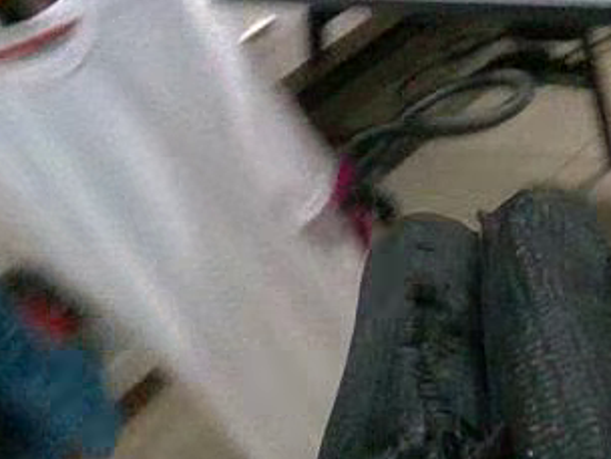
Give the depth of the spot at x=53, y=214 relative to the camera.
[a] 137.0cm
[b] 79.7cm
b
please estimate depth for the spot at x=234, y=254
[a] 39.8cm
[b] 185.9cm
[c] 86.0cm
c
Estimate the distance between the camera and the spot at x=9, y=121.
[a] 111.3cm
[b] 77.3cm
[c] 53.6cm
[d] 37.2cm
b
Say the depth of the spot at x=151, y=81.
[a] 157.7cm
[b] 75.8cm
b
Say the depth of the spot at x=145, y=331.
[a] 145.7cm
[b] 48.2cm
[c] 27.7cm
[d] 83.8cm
d
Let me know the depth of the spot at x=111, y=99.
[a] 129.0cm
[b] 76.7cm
b
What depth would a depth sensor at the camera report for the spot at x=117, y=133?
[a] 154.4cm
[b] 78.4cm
b
